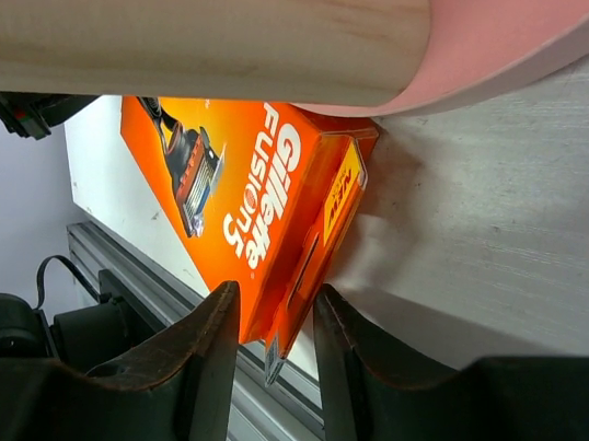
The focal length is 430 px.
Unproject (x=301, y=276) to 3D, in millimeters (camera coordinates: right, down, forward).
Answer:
(2, 19, 145)

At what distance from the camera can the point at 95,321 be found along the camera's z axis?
1.189 feet

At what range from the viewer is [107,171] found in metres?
0.402

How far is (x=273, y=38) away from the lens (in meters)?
0.066

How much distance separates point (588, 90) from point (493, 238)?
0.125ft

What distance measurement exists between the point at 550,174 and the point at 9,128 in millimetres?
287

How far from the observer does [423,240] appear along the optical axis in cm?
12.6

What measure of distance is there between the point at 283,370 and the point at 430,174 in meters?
0.127

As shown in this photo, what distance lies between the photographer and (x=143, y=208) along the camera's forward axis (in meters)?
0.328

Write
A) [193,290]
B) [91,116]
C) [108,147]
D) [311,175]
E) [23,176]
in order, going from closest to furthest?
[311,175] → [193,290] → [108,147] → [91,116] → [23,176]

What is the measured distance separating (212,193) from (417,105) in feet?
0.351

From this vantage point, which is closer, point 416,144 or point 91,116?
point 416,144

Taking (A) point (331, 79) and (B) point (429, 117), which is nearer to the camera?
(A) point (331, 79)

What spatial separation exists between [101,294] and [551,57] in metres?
0.438

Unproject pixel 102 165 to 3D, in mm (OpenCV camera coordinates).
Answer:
(-188, -54, 415)

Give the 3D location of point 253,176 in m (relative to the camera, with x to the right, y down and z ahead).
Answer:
(-0.014, -0.015, 0.150)

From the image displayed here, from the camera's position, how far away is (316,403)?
0.614 feet

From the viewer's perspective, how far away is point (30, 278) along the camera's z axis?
0.601 metres

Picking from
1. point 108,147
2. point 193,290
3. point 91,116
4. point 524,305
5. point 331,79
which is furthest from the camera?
point 91,116

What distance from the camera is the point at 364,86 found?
85 millimetres

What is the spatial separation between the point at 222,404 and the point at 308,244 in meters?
0.056

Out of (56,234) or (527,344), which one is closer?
(527,344)

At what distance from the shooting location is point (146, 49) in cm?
5.6
